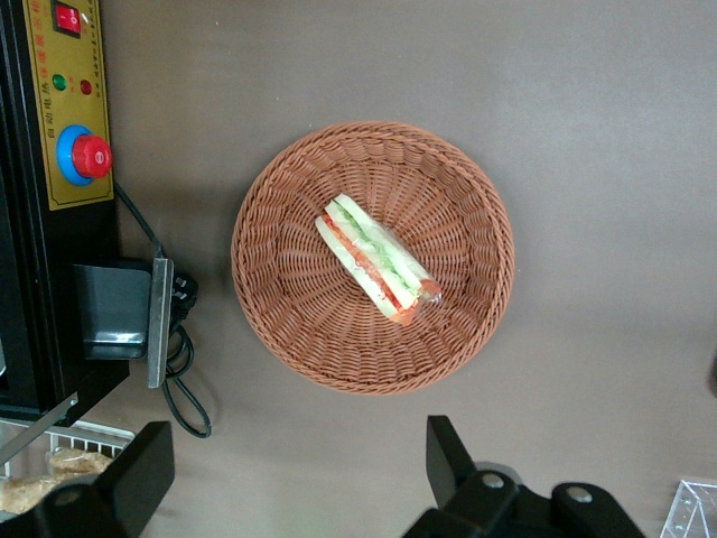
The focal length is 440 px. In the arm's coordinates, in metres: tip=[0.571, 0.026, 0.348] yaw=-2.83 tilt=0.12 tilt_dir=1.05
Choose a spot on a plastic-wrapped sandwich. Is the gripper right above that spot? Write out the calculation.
Plastic-wrapped sandwich: pixel (382, 266)
Where the gripper would land: (371, 264)
Error right in the picture: about 0.010 m
Error up in the picture: about 0.000 m
Picture right, in the arm's axes = (cos(yaw), sin(yaw)) = (cos(-2.83), sin(-2.83)) = (-0.952, -0.307)
Picture up, in the arm's axes = (-sin(yaw), cos(yaw)) = (0.307, -0.952)
Move = error right * picture right + error up * picture up = 0.010 * (-0.952, -0.307) + 0.000 * (0.307, -0.952) = (-0.010, -0.003) m
New position = tip + move = (0.571, 0.026) + (-0.010, -0.003) = (0.561, 0.023) m
Length of the move = sqrt((-0.010)^2 + (-0.003)^2) = 0.010 m
Lined up (within 0.02 m)? 0.010 < 0.02, so yes
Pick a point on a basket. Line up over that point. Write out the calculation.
Basket: pixel (417, 184)
Where the gripper would land: (371, 264)
Error right in the picture: about 0.045 m
Error up in the picture: about 0.070 m
Picture right, in the arm's axes = (cos(yaw), sin(yaw)) = (cos(-2.83), sin(-2.83)) = (-0.952, -0.307)
Picture up, in the arm's axes = (-sin(yaw), cos(yaw)) = (0.307, -0.952)
Move = error right * picture right + error up * picture up = 0.045 * (-0.952, -0.307) + 0.070 * (0.307, -0.952) = (-0.021, -0.080) m
New position = tip + move = (0.571, 0.026) + (-0.021, -0.080) = (0.550, -0.054) m
Length of the move = sqrt((-0.021)^2 + (-0.080)^2) = 0.083 m
Lined up already (within 0.02 m)? 0.083 >= 0.02, so no
